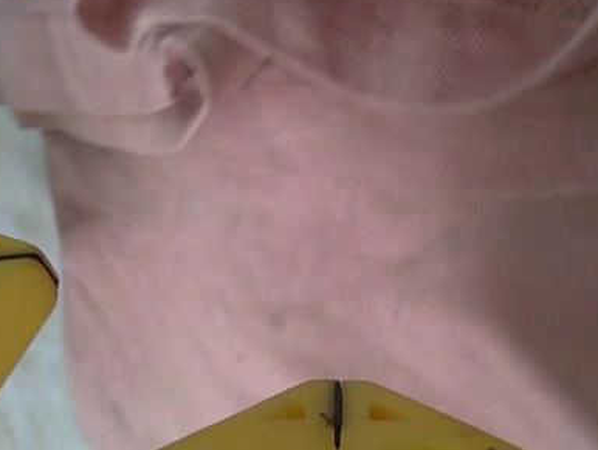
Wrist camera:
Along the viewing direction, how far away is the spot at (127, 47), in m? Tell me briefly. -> About 0.13 meters.
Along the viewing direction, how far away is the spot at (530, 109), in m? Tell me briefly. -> About 0.10 meters.
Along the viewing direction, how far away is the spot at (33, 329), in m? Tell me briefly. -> About 0.17 meters.
